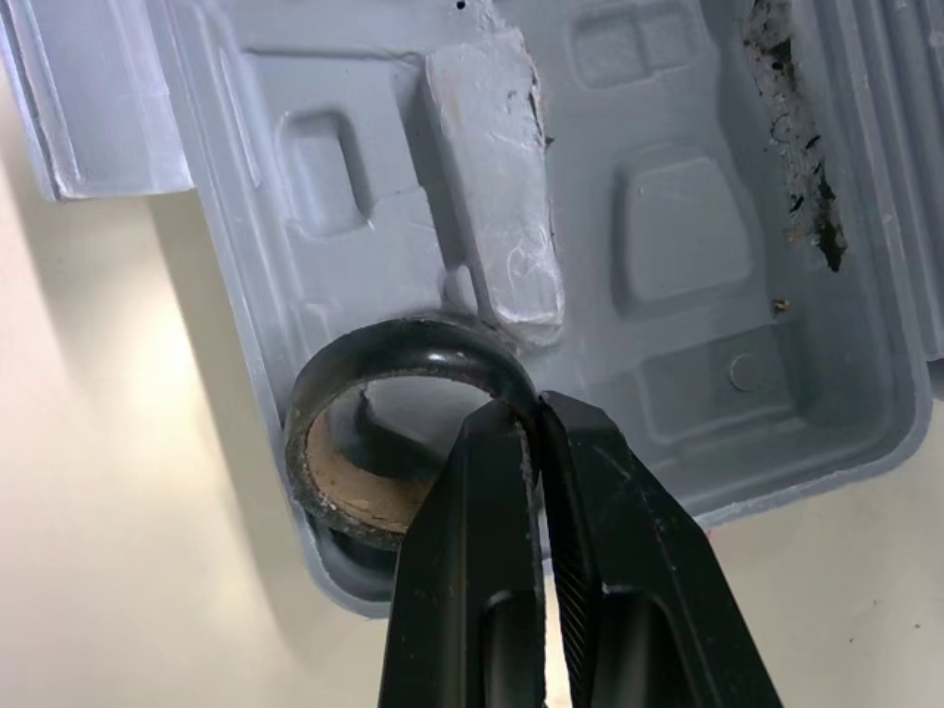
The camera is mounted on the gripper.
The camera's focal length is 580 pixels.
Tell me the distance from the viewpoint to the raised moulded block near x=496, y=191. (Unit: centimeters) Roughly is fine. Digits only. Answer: 11
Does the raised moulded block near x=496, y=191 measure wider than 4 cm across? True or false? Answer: False.
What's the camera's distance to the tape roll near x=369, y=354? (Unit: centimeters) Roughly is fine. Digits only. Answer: 8
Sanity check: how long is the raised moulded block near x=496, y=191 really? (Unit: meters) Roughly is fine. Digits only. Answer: 0.06
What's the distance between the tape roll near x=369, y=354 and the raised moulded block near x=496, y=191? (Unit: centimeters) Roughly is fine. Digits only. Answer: 4
